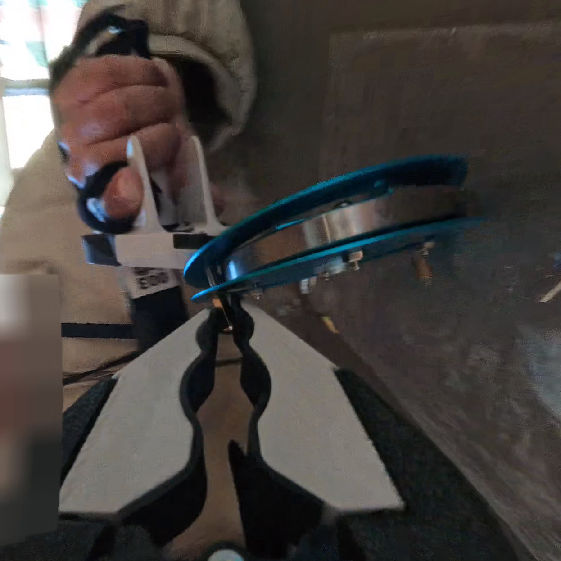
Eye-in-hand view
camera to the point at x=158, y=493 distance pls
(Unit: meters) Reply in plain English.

Looks like 0.058 meters.

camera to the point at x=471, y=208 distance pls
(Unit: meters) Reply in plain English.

Looks like 0.172 meters.

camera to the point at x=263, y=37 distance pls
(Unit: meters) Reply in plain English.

Looks like 0.342 meters.

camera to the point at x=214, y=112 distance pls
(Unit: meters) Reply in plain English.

Looks like 0.351 meters.

